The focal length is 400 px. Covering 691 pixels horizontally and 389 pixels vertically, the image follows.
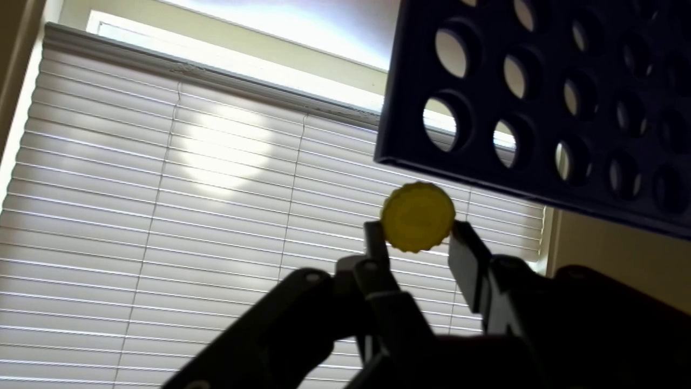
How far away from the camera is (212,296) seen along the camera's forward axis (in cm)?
58.4

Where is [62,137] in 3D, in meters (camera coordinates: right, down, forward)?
(-0.384, -0.080, 0.533)

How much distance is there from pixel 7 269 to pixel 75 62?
0.285 meters

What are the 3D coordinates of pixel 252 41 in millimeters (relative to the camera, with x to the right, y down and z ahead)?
(-152, -246, 627)

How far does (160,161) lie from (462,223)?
52.1 centimetres

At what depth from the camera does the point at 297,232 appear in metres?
0.625

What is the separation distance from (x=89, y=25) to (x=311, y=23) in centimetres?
33.4

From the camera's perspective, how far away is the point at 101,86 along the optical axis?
0.549m

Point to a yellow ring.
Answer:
[418, 215]

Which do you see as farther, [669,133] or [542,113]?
[669,133]

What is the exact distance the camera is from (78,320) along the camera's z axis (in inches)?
20.82

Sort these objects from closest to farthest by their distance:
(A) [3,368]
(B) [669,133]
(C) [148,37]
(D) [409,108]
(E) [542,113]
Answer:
(D) [409,108] → (E) [542,113] → (B) [669,133] → (A) [3,368] → (C) [148,37]

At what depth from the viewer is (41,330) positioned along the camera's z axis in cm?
51.5

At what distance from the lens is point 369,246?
0.470 feet

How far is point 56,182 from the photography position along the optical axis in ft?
1.732

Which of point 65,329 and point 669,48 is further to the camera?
point 65,329

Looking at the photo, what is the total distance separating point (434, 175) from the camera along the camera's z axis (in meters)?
0.167

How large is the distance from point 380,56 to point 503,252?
1.366ft
